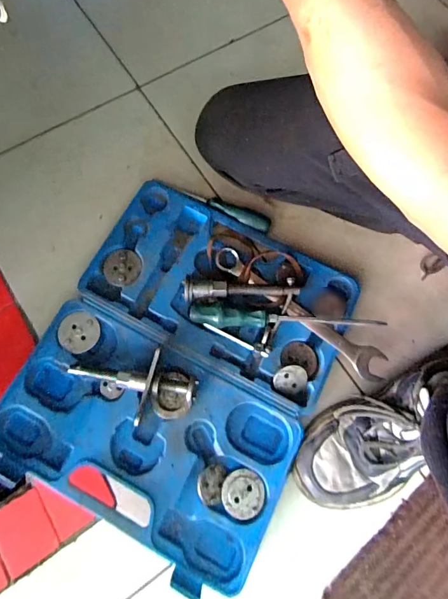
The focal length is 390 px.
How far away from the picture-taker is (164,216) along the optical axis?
0.544 meters

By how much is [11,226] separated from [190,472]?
1.342 feet

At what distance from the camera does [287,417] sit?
0.512 meters

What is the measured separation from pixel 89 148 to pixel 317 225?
36.8cm

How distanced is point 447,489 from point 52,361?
0.429 meters

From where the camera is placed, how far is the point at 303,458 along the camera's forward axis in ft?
1.620

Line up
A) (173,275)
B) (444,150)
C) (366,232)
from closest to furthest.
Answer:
1. (444,150)
2. (173,275)
3. (366,232)

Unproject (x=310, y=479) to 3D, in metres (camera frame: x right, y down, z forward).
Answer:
(0.094, 0.192, 0.477)

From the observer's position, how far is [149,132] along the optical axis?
0.587 meters

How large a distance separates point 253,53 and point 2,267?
53.4 centimetres

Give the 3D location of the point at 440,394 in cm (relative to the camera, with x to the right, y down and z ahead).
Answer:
(21.9, 9.0, 43.1)

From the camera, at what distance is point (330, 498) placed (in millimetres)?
477

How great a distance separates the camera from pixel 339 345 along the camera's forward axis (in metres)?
0.518

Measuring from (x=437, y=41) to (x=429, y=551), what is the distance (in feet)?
2.690

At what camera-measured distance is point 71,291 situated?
546mm

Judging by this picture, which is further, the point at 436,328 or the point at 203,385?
the point at 436,328

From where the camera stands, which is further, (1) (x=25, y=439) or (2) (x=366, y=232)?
(2) (x=366, y=232)

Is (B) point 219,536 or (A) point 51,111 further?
(A) point 51,111

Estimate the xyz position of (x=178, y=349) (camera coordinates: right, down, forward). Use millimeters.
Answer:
(-60, 57, 514)

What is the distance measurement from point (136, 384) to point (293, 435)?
20.1 centimetres

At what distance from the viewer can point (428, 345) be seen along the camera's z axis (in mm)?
558

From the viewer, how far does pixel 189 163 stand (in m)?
0.588

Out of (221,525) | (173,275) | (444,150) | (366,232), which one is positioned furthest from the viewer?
(366,232)
